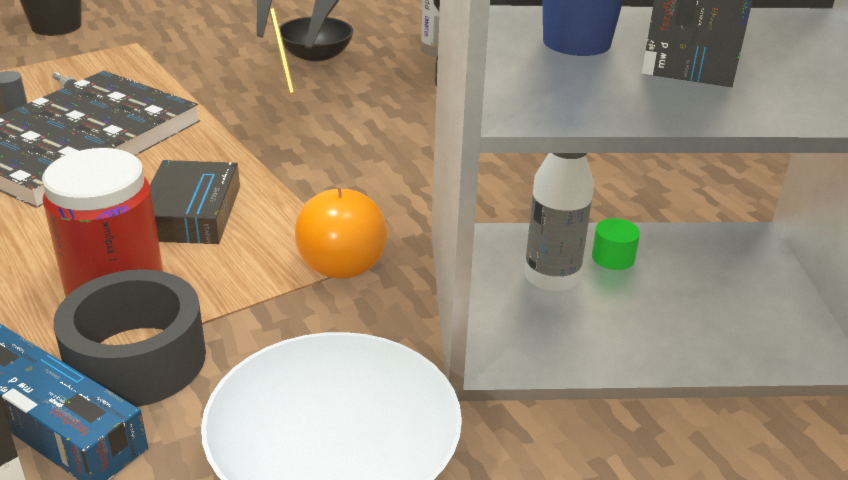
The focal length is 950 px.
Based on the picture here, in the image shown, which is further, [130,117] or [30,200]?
[130,117]

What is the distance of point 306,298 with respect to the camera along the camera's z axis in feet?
2.614

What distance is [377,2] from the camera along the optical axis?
137.5 cm

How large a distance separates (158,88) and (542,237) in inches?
22.18

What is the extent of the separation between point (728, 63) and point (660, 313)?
227 mm

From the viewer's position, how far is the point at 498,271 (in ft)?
2.682

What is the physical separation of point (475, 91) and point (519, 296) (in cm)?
27.2

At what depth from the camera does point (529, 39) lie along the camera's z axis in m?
0.705

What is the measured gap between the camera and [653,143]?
58.4 centimetres

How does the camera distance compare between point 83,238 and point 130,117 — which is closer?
point 83,238

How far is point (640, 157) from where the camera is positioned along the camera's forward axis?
101.4 centimetres

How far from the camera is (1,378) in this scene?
0.649m

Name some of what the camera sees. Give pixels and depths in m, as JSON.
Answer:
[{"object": "bowl", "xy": [325, 36], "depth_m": 1.235}, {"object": "jar", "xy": [99, 216], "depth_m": 0.714}]

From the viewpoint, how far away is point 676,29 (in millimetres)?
634

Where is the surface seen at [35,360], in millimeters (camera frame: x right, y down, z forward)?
(-273, 85, 665)

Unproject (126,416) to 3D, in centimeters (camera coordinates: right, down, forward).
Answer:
(-19.6, 11.6, 62.3)

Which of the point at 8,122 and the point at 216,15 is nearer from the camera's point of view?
the point at 8,122

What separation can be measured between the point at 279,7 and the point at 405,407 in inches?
32.85
